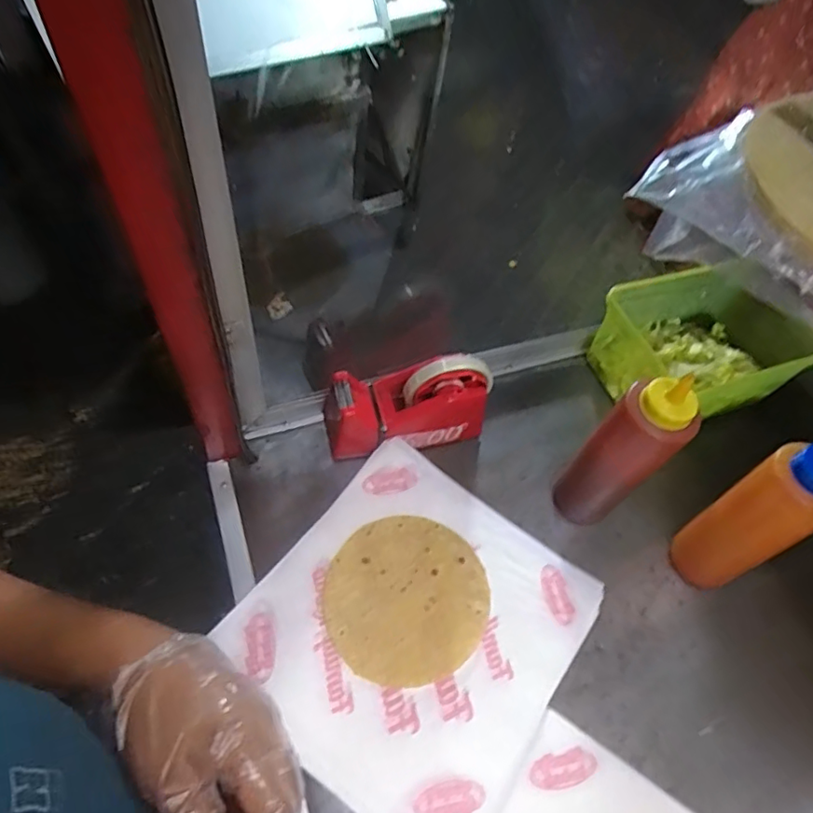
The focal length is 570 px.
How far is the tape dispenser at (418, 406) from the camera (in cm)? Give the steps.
Opposite edges: (323, 414), (491, 389)
Physical size: about 16.8 cm
Apparent size = sqrt((491 - 323)^2 + (414 - 389)^2) = 170 px
Distance from the camera = focal length * physical size / apparent size = 570 * 16.8 / 170 = 56.3 cm
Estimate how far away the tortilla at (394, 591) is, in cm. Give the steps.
Opposite edges: (404, 515), (404, 688)
Physical size: about 15.5 cm
Apparent size = 688 - 515 = 173 px
Distance from the camera = focal length * physical size / apparent size = 570 * 15.5 / 173 = 51.1 cm
